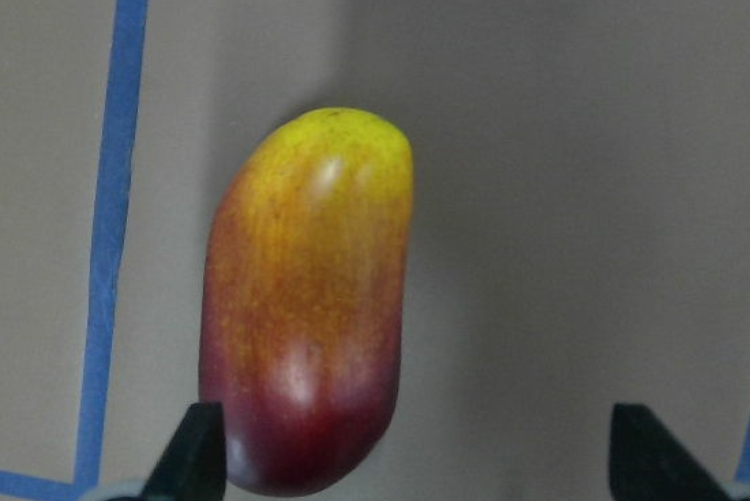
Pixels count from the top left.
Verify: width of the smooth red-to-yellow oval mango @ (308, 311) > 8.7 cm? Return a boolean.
False
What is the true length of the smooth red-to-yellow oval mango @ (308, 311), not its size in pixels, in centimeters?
11.1 cm.
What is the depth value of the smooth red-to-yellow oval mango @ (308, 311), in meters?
0.171 m.
